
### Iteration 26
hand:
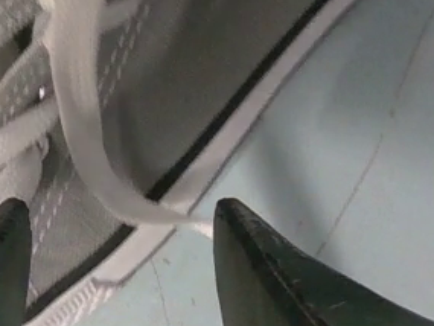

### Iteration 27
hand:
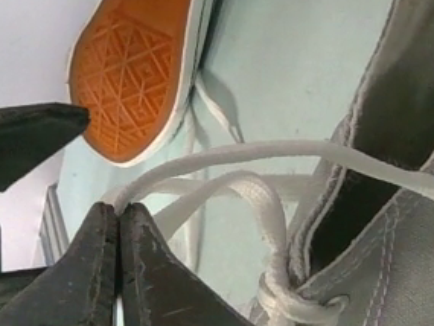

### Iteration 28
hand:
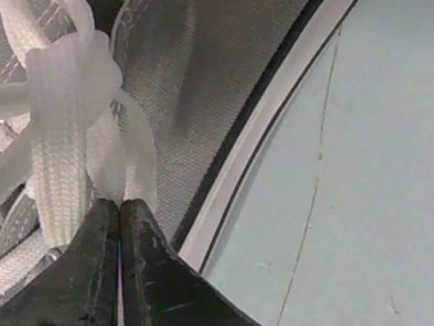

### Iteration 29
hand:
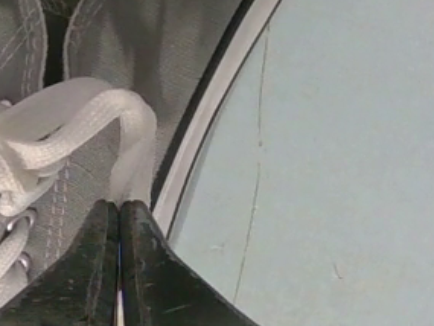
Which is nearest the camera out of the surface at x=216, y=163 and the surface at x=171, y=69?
the surface at x=171, y=69
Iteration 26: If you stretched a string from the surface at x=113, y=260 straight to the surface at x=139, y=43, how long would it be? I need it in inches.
about 2.1 inches
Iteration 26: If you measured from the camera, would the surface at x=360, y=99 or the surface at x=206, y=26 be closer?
the surface at x=206, y=26
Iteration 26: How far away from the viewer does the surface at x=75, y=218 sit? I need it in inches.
about 5.9 inches
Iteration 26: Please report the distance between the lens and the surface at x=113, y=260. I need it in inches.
about 6.2 inches
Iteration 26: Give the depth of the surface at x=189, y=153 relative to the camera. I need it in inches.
about 5.9 inches
